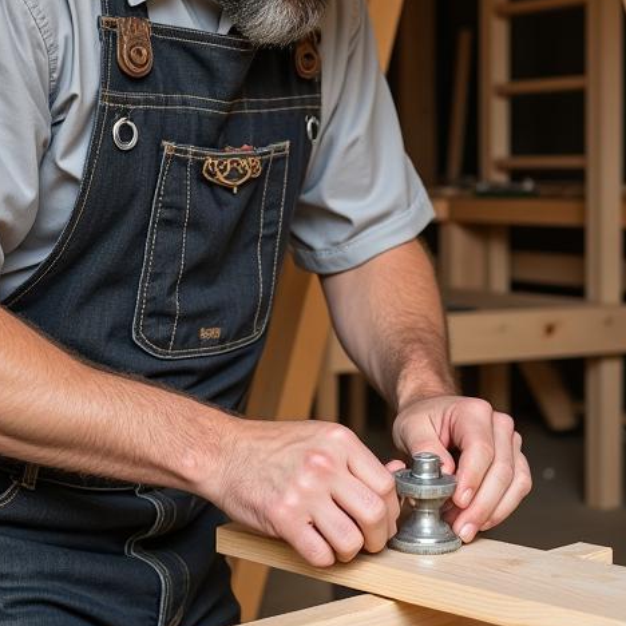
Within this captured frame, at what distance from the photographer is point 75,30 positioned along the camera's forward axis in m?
1.57

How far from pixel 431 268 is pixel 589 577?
2.72ft

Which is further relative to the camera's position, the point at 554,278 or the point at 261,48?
the point at 554,278

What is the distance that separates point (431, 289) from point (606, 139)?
323 centimetres

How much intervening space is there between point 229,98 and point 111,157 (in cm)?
18

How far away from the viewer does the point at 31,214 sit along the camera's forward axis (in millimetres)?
1559

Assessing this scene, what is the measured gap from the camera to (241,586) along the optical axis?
291cm

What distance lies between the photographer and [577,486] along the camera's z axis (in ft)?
18.5

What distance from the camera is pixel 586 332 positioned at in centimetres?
507

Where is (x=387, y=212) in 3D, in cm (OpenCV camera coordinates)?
(10, -14, 204)

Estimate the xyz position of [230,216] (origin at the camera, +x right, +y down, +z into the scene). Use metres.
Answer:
(-0.10, -0.11, 1.76)

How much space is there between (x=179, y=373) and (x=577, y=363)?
226 inches

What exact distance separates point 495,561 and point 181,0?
72 centimetres

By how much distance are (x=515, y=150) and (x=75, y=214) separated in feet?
21.4

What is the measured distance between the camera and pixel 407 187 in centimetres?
207

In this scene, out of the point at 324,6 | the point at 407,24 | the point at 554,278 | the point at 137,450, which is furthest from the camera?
the point at 407,24

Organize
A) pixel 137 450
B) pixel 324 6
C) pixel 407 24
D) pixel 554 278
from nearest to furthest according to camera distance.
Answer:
1. pixel 137 450
2. pixel 324 6
3. pixel 554 278
4. pixel 407 24

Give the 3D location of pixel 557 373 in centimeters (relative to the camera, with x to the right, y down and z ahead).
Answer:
(108, 27, 660)

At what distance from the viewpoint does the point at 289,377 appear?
2850mm

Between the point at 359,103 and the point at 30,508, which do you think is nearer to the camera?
the point at 30,508

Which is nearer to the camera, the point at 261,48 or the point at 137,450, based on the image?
the point at 137,450

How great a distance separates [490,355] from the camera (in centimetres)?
476

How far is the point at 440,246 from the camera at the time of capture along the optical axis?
6.31 meters
